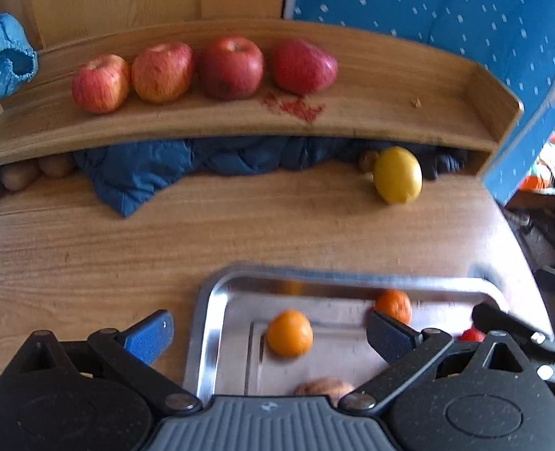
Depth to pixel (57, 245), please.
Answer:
24.7 cm
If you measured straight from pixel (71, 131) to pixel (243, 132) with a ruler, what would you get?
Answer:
18.1 cm
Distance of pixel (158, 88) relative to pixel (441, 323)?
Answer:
34.6 cm
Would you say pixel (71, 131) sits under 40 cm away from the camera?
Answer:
yes
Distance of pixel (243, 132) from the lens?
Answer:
27.8 cm
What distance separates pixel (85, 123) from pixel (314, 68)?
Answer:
23.9 cm
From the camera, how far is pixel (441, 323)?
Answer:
24.6 cm
